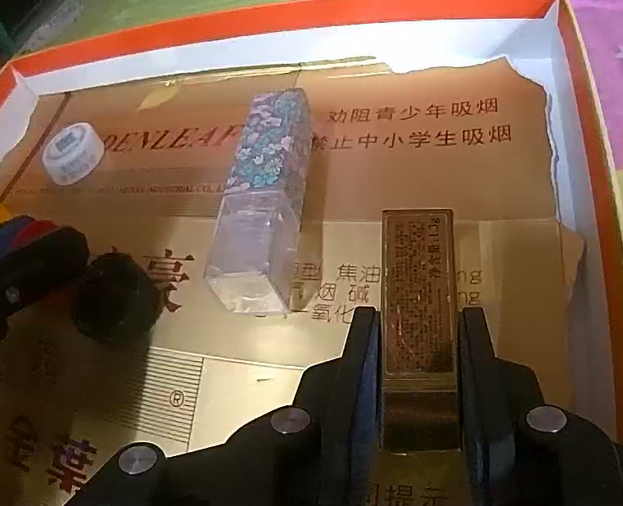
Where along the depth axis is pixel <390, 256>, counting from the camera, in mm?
124 millimetres
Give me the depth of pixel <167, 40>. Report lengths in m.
0.218 metres
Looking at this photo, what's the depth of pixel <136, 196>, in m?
0.194 metres
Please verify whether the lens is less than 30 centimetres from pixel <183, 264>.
yes
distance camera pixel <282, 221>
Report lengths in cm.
14.0 centimetres
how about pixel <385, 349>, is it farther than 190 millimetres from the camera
no
